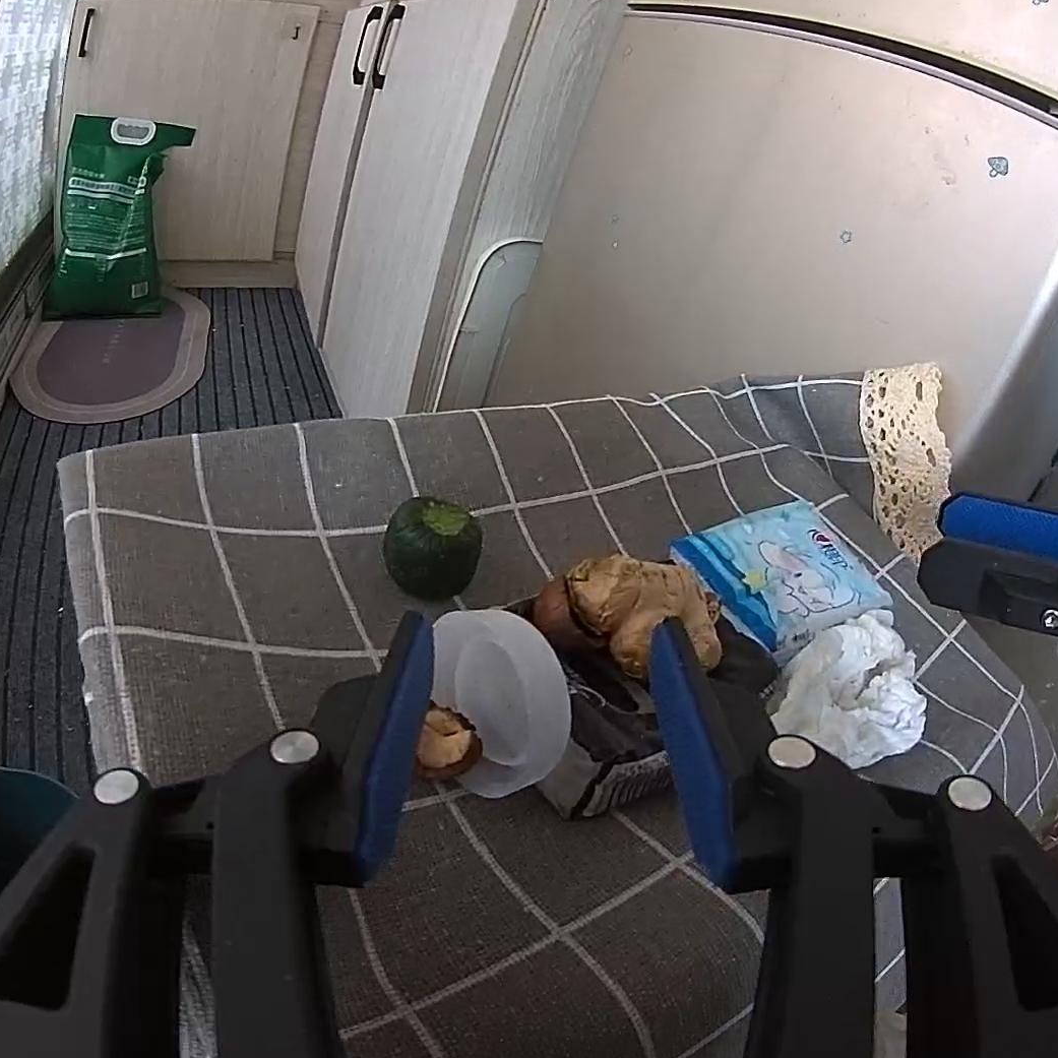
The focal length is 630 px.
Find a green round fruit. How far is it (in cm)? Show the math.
Position in the image: (432, 539)
Edge pixels: (385, 537), (477, 563)
Span in the image = √((477 - 385)² + (563 - 537)²) = 96 px
True span ≈ 2.5 cm
Distance = focal length × true span / span in the image = 630 × 2.5 / 96 = 16.4 cm
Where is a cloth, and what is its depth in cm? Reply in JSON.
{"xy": [855, 699], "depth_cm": 15.4}
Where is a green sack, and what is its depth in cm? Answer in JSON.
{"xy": [104, 273], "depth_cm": 95.2}
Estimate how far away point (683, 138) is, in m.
0.37
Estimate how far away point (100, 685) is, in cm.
8.6
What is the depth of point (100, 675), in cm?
8.7
